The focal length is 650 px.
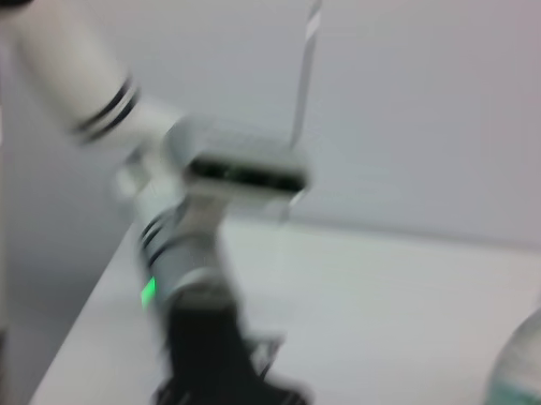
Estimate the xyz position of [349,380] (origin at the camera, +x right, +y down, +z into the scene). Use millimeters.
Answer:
(69, 156, 565)

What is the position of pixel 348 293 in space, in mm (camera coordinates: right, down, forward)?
(85, 99, 711)

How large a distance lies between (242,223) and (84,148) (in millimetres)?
229

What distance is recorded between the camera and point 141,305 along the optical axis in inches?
25.19

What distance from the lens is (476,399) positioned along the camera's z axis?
0.562 meters

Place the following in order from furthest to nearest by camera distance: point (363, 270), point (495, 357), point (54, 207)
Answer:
point (54, 207) > point (363, 270) > point (495, 357)

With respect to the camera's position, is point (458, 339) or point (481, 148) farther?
point (481, 148)

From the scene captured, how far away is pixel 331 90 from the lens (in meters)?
0.815

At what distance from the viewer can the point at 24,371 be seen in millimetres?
997

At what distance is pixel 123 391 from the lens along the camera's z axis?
51.8 centimetres

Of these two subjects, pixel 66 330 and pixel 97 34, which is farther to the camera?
pixel 66 330

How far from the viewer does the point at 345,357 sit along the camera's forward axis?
1.957 feet

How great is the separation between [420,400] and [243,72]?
450mm

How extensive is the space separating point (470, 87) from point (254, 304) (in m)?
0.384

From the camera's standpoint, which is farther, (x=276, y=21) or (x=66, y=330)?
(x=66, y=330)

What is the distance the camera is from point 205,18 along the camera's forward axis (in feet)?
2.584

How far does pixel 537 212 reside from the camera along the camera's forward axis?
2.833 ft

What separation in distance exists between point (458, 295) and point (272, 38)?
374 millimetres

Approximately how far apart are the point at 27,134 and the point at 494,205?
0.619 meters

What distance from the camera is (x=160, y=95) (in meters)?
0.828

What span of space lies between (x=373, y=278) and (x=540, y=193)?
0.889ft

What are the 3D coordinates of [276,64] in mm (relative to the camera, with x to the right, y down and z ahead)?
(7, -170, 806)

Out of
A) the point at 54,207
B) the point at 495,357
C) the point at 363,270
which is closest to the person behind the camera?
the point at 495,357
